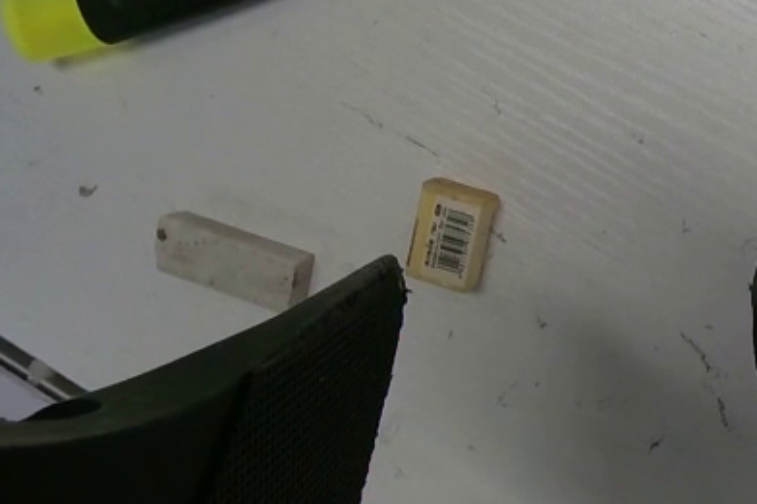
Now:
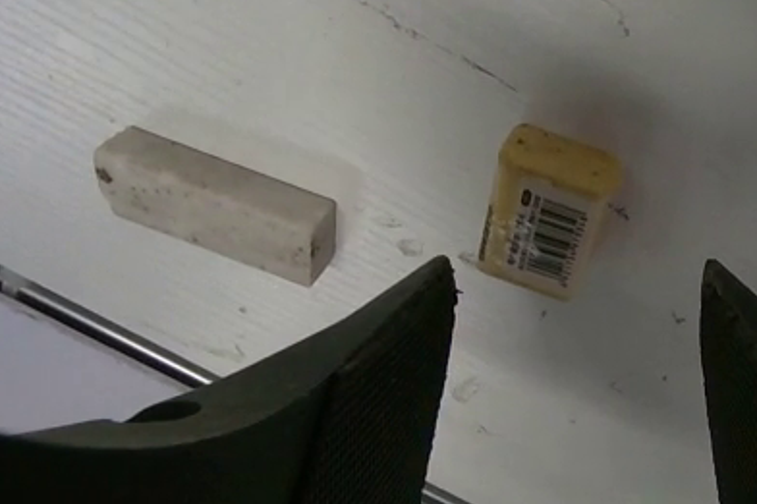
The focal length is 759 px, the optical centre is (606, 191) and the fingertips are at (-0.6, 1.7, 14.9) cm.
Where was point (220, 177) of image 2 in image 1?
[240, 233]
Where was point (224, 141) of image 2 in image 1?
[246, 216]
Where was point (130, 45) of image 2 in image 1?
[204, 149]
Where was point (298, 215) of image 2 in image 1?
[289, 254]
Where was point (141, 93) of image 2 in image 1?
[200, 182]
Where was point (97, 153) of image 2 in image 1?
[161, 219]
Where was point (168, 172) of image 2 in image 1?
[206, 228]
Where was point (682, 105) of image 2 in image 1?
[532, 154]
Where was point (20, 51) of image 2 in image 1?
[132, 161]
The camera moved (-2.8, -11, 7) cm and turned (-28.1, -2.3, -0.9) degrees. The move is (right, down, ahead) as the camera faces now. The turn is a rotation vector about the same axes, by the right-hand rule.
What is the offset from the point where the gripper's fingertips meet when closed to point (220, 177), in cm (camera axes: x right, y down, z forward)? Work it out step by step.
Match in image 1: (240, 233)
Lens distortion: small
Corrected for the turn = (240, 233) rotated by (28.1, 2.3, 0.9) degrees = (245, -165)
Parallax in y = -165 - 177 = -342 px
Pixels from centre = -165 - 191 = -356 px
Depth = (focal length × move down - pixels from centre × move ahead) / parallax = (759 × (-11) - (-356) × 7) / (-342) = (-8349 - (-2492)) / (-342) = -5857 / (-342) = 17.1 cm
Right of the camera = (x - centre x) × depth / focal length = (220 - 606) × 17.1 / 759 = -8.7 cm
Down from the camera = (y - centre y) × depth / focal length = (177 - 191) × 17.1 / 759 = -0.3 cm
From the fingertips = (right, down, depth) - fingertips = (-8.7, -0.3, 17.1) - (-0.6, 1.7, 14.9) = (-8.1, -2.0, 2.2) cm
Between the fingers? no
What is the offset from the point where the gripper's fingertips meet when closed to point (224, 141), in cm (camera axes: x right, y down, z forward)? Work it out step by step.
Match in image 1: (246, 216)
Lens distortion: small
Corrected for the turn = (246, 216) rotated by (28.1, 2.3, 0.9) degrees = (247, -186)
Parallax in y = -186 - 141 = -327 px
Pixels from centre = -186 - 191 = -377 px
Depth = (focal length × move down - pixels from centre × move ahead) / parallax = (759 × (-11) - (-377) × 7) / (-327) = (-8349 - (-2639)) / (-327) = -5710 / (-327) = 17.5 cm
Right of the camera = (x - centre x) × depth / focal length = (224 - 606) × 17.5 / 759 = -8.8 cm
Down from the camera = (y - centre y) × depth / focal length = (141 - 191) × 17.5 / 759 = -1.2 cm
From the fingertips = (right, down, depth) - fingertips = (-8.8, -1.2, 17.5) - (-0.6, 1.7, 14.9) = (-8.2, -2.9, 2.6) cm
Between the fingers? no
